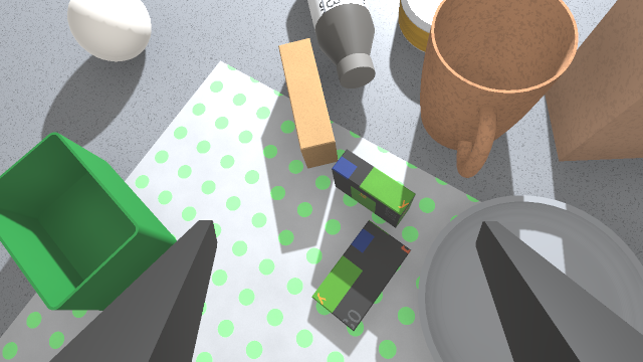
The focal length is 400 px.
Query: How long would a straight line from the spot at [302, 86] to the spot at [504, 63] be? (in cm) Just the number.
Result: 15.7
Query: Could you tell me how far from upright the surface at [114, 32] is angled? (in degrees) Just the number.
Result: 27
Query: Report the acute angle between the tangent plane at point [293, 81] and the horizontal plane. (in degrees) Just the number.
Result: 0
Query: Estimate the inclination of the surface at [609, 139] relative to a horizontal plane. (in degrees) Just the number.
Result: 90
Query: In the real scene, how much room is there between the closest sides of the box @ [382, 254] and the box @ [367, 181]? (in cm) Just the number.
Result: 0.8
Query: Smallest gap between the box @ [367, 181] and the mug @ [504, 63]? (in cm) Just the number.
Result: 3.4
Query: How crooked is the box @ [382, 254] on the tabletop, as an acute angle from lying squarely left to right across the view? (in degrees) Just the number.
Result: 52
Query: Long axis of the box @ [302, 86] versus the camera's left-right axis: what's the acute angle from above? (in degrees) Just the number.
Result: 78
